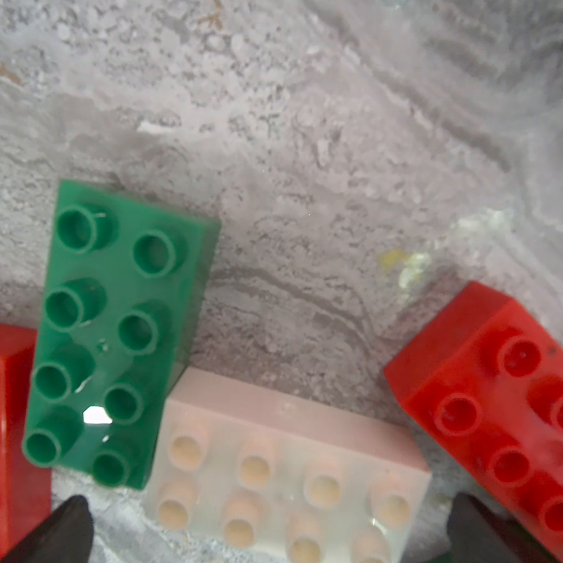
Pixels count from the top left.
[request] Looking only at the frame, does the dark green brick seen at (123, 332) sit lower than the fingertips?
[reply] No.
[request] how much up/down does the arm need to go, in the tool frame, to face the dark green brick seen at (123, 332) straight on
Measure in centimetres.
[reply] It's 4.6 centimetres up.
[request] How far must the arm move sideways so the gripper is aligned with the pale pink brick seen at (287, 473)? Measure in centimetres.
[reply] Around 0.4 centimetres right.
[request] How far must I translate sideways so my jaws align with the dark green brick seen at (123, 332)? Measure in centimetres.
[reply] Something like 3.1 centimetres left.
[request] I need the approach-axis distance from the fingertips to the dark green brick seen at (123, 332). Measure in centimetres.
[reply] It's 0.7 centimetres.
